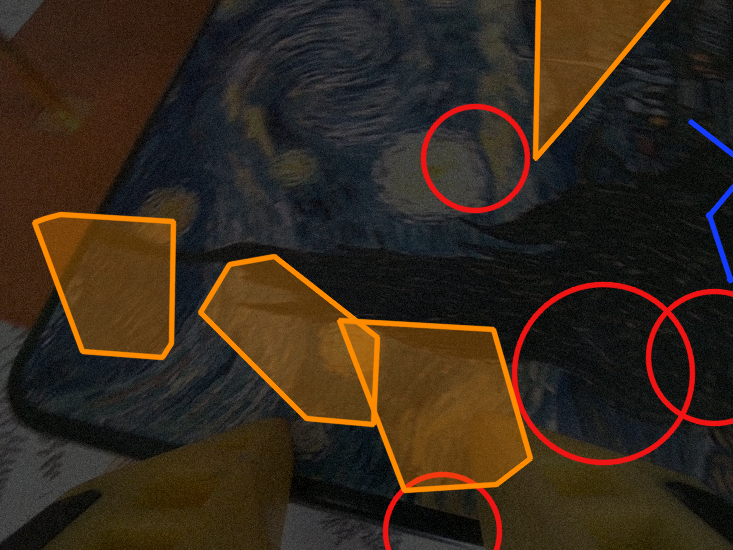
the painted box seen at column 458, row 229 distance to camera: 12.6 cm
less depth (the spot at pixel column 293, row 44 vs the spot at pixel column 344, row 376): the spot at pixel column 344, row 376
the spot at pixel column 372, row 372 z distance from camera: 11.0 cm
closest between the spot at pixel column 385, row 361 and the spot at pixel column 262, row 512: the spot at pixel column 262, row 512
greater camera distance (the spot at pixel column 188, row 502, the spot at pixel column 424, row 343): the spot at pixel column 424, row 343
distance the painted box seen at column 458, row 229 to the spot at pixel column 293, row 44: 10.4 cm
